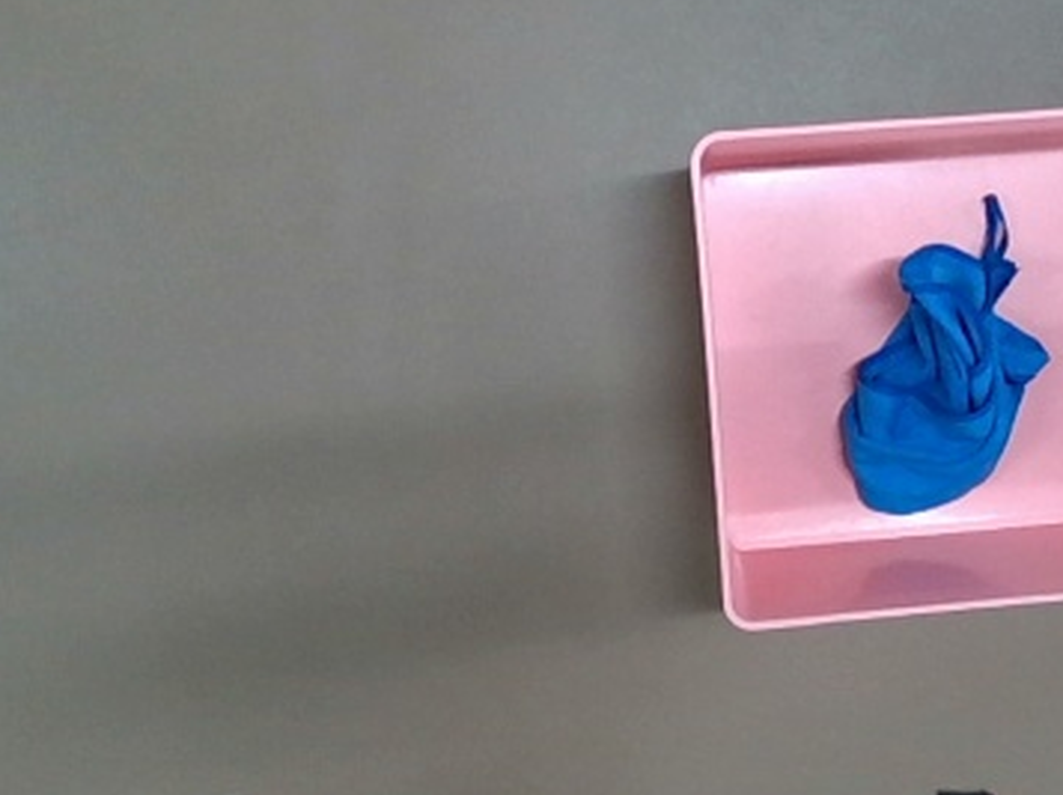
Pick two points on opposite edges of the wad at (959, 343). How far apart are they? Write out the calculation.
True size ≈ 16.5 cm
Edges: (888, 512), (1005, 238)
Apparent size = √((1005 − 888)² + (512 − 238)²) = 298 px
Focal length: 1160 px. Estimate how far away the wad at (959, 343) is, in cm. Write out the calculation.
Distance = focal length × true size ÷ apparent size = 1160 × 16.5 ÷ 298 = 64.2 cm
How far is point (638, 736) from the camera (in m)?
0.676
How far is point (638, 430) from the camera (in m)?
0.647
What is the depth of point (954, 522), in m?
0.663
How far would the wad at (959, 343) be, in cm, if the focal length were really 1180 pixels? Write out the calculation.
Distance = focal length × true size ÷ apparent size = 1180 × 16.5 ÷ 298 = 65.3 cm
